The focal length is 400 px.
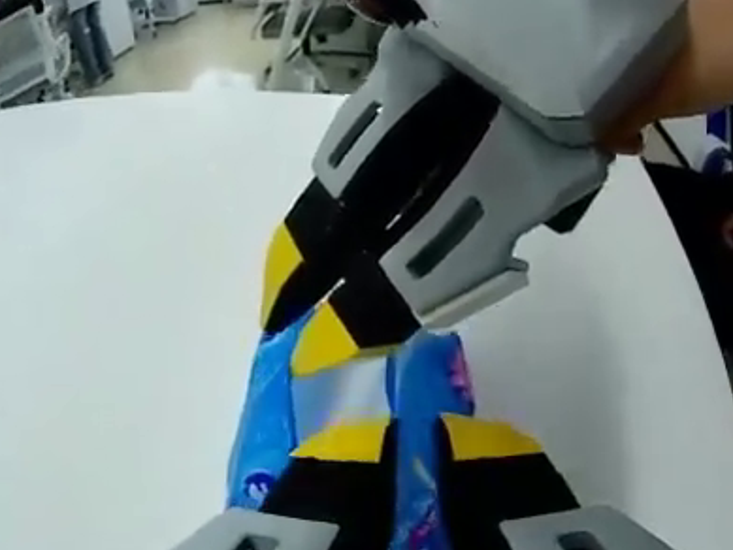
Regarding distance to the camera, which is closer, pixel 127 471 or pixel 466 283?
pixel 466 283

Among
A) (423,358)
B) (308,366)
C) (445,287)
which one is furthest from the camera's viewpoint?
(423,358)

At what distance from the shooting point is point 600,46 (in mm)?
46

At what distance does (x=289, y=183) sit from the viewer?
0.326 m

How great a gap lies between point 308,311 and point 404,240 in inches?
2.24

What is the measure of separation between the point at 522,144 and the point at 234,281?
0.221 meters

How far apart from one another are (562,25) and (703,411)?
0.887ft

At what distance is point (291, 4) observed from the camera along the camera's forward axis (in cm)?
151.1

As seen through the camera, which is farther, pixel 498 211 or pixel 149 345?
pixel 149 345

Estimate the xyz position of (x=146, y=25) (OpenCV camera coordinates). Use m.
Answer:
(-2.475, -2.534, 3.150)

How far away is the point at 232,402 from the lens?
0.684ft

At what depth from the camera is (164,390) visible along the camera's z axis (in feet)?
0.690

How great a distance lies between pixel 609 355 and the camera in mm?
218

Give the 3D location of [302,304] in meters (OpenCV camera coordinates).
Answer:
(-0.024, 0.011, 0.147)

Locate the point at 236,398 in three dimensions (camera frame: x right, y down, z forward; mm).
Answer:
(-75, 70, 210)

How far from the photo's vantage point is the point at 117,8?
249.6cm

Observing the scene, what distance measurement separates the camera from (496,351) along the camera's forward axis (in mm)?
227

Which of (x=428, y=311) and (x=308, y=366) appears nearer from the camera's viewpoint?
(x=428, y=311)

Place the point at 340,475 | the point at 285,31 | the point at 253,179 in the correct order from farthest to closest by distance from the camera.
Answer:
the point at 285,31 > the point at 253,179 > the point at 340,475

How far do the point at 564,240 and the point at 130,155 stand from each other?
433 millimetres

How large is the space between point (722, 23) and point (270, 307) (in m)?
0.170

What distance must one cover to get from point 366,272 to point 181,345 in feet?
0.550

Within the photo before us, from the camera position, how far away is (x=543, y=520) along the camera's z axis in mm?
57
